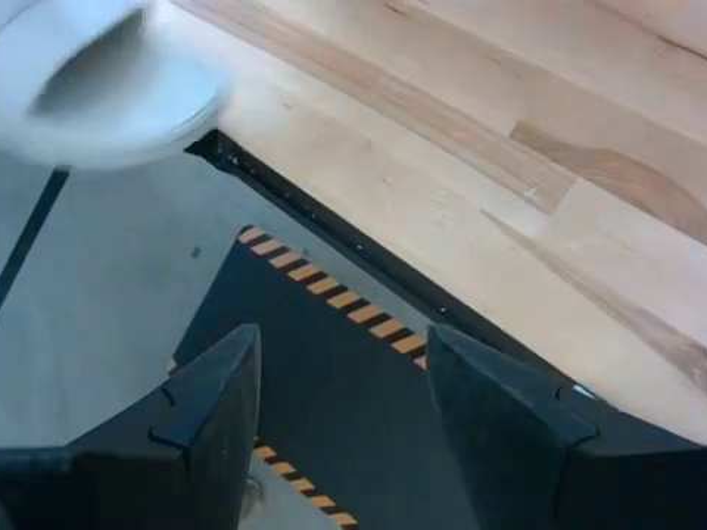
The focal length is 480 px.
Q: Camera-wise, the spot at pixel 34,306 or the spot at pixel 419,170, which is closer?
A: spot at pixel 419,170
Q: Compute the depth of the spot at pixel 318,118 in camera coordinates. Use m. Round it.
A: 0.33
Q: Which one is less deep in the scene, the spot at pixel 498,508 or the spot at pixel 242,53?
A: spot at pixel 498,508
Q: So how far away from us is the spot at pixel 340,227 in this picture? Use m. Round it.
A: 0.33
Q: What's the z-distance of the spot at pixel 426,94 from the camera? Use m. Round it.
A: 0.31
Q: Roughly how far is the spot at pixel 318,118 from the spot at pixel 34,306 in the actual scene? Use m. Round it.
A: 1.58
